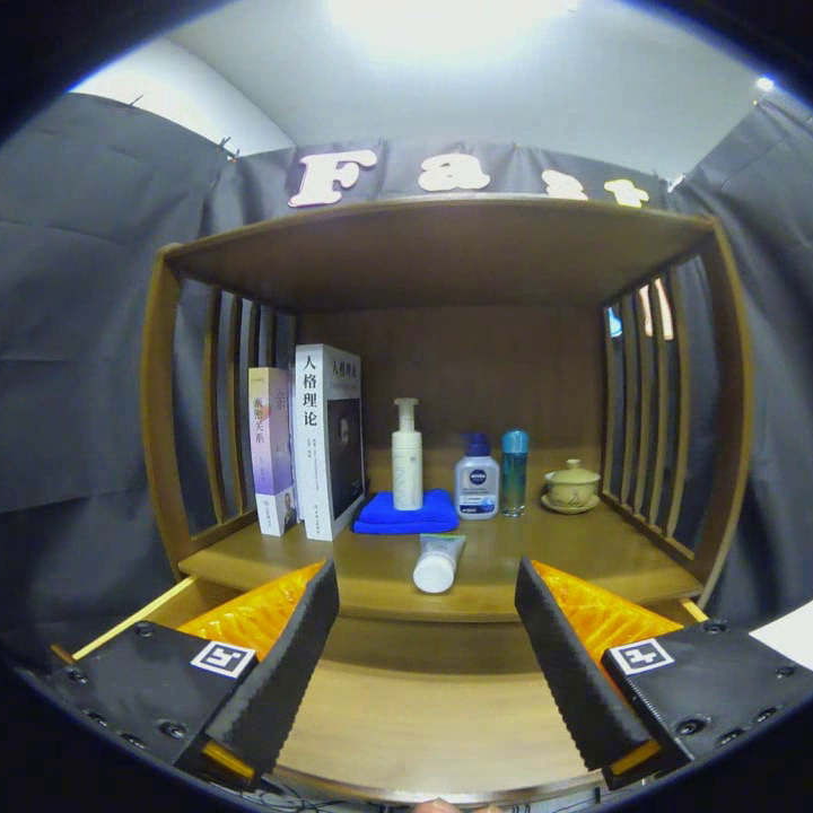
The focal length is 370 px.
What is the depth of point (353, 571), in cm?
34.2
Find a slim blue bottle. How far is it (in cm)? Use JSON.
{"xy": [516, 442], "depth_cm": 49.2}
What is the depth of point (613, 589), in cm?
27.4
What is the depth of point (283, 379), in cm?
44.6
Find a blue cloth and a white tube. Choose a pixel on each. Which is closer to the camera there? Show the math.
Blue cloth: at (381, 517), depth: about 45.3 cm
White tube: at (440, 545), depth: about 33.6 cm
Compare the depths: 33.6 < 45.3
Closer to the camera: white tube
